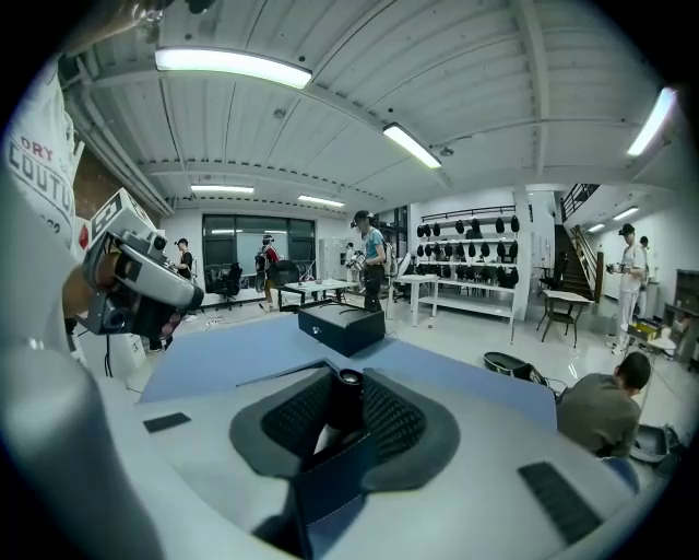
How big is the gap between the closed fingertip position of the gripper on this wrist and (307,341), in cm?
35.1

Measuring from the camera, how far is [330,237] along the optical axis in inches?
187.12

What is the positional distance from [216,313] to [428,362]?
13.126ft

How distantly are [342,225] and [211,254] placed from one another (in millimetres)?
3749

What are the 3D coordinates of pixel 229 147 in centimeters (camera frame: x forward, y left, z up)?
(165.7, 172.3, 196.6)

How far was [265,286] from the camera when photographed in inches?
111.17

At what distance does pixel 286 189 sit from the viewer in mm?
3325

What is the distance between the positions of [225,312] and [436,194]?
17.834 ft

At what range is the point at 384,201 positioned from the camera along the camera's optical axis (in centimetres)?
415.5

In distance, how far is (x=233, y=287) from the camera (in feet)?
11.24

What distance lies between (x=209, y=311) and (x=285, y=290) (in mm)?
2640

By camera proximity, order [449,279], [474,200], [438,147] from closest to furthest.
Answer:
[438,147] < [449,279] < [474,200]

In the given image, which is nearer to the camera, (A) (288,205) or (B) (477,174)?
(B) (477,174)

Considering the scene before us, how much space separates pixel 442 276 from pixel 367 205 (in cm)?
267.3

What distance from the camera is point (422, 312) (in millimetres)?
3031

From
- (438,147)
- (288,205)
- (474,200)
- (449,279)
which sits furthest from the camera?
(474,200)

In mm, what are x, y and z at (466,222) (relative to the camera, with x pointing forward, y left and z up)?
(2536, -2155, 1106)

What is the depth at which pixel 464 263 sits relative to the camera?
2612 millimetres

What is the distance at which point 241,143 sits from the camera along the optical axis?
1666mm

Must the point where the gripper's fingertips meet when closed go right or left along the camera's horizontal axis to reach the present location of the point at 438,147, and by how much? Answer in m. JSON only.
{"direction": "right", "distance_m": 1.363}

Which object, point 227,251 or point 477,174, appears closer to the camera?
point 477,174

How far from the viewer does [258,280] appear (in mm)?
2843

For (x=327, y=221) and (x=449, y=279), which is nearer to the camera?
(x=449, y=279)

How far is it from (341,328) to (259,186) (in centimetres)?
392.9

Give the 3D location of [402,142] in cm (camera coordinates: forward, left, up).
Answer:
(154.8, -63.1, 165.8)

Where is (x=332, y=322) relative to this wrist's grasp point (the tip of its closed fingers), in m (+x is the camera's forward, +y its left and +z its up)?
(0.273, 0.032, -0.039)

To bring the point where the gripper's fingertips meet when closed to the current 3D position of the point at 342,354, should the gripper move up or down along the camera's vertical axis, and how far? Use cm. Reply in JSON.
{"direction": "down", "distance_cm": 11.0}
